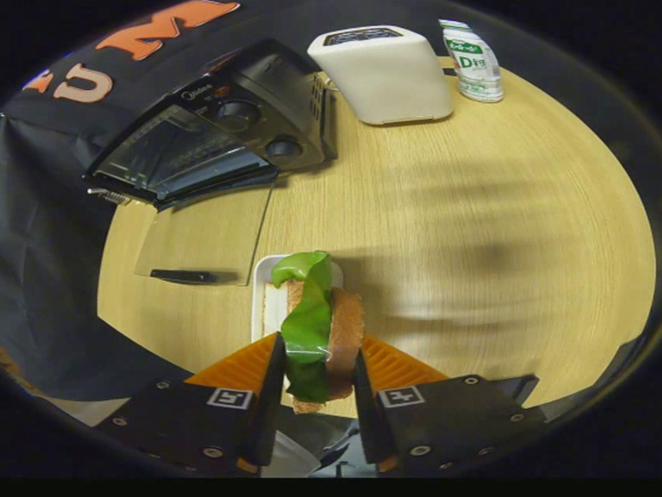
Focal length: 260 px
The 3D distance between the point at x=506, y=352 and the point at x=255, y=179 comes to 0.355 m.
In camera coordinates, the sandwich seen at x=322, y=325 has a depth of 0.123 m.
The image puts the point at x=481, y=264 at a depth of 0.203 m.
The camera is separated from the point at x=439, y=270 by 0.217 m.
The camera depth at the point at x=377, y=215 is 0.250 m.
From the lens, the point at x=506, y=352 is about 0.174 m away.
Comparing the point at x=255, y=179 and the point at x=359, y=260, the more distant object is the point at x=255, y=179.
The range from the camera to the point at x=127, y=246 is 0.507 m.
